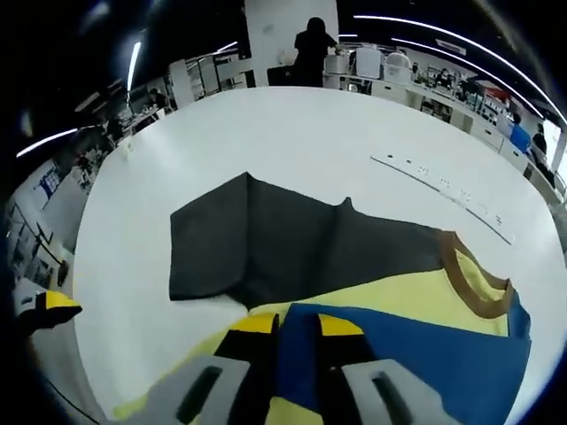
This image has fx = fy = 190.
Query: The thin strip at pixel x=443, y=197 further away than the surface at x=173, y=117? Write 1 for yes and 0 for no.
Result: 0
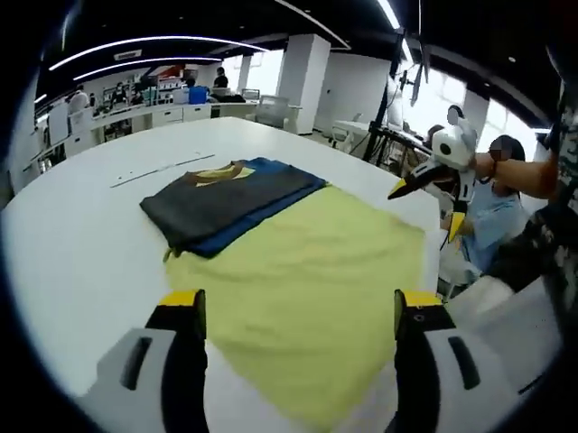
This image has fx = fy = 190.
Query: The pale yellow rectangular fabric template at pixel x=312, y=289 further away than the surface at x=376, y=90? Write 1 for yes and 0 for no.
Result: 0
